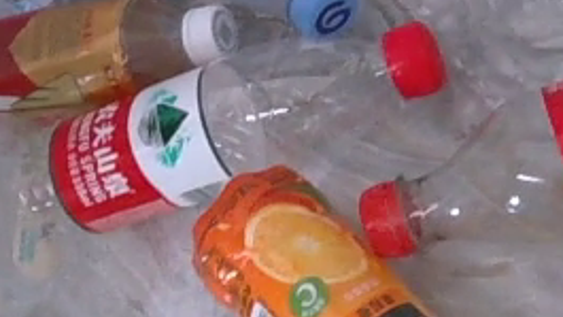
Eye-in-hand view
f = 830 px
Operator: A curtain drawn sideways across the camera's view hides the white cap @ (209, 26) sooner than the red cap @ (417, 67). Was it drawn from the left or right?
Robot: left
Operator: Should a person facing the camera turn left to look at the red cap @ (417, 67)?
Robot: yes
